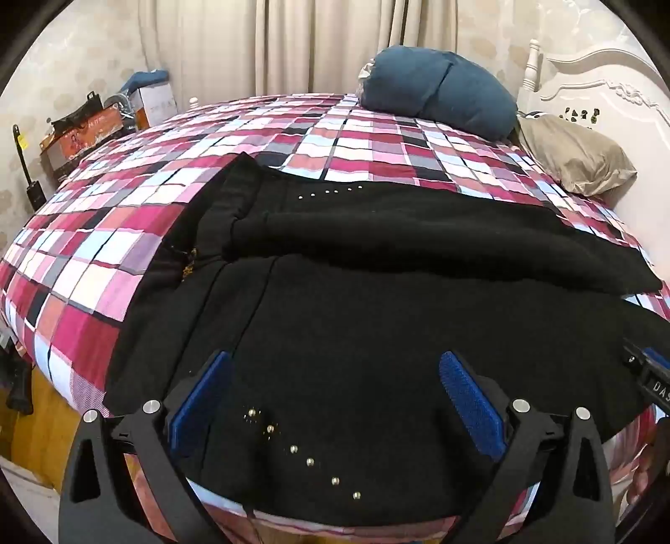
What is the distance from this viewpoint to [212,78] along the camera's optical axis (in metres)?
1.100

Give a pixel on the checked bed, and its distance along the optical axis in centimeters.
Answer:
[126,234], 23.6 centimeters

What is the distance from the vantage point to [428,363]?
15.3 centimetres

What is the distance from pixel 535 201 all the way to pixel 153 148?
2.948 ft

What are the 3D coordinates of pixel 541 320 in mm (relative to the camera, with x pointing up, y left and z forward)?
(-35, -183, 171)

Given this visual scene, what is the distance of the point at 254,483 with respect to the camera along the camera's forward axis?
10.3 centimetres

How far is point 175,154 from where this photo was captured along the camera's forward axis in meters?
0.429

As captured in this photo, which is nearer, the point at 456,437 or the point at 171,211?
the point at 456,437

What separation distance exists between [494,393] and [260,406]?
122 millimetres

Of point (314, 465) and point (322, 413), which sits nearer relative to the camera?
point (314, 465)

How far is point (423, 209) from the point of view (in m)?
0.268

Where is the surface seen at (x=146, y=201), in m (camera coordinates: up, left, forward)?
(0.116, 0.278, 0.289)

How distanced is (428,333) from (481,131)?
757mm

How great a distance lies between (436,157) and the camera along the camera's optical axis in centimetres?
42.9

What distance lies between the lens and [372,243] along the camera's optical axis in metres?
0.199

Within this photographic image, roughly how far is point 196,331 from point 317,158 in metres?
0.327

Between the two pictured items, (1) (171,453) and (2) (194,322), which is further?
(2) (194,322)

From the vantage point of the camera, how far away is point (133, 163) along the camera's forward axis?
431 millimetres
